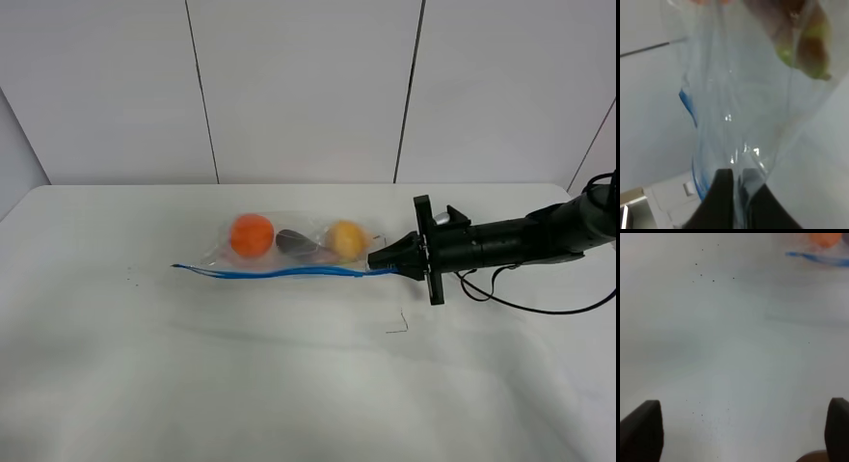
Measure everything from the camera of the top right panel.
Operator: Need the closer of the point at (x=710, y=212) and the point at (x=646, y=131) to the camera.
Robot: point at (x=710, y=212)
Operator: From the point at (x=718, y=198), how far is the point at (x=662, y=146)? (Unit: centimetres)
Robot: 42.0
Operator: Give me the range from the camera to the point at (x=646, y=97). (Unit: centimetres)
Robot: 44.8
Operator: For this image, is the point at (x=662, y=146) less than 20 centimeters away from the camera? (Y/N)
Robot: N
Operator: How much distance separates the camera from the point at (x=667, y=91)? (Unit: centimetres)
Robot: 45.3
